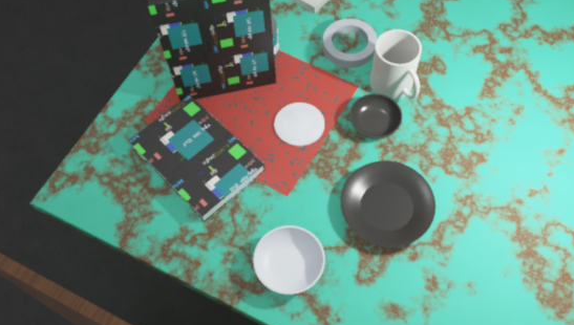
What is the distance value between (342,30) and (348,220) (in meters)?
0.437

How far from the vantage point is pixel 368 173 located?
1.086 metres

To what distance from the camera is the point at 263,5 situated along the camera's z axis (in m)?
1.002

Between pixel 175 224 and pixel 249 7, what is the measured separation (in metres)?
0.402

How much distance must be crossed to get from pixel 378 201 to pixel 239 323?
0.897m

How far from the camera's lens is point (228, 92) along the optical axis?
1194 millimetres

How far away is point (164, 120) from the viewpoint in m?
1.141

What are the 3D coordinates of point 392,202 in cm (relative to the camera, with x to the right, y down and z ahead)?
(19.1, 7.3, 106.7)

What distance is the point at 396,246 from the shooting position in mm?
1011

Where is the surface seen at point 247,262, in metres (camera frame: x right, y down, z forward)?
(-0.069, 0.174, 1.027)

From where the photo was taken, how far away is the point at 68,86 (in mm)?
2240

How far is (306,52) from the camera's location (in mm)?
1239

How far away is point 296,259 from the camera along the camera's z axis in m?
1.022

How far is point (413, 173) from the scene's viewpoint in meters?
1.078

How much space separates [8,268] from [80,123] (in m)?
1.327

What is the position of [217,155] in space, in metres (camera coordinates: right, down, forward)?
(-0.128, -0.013, 1.100)
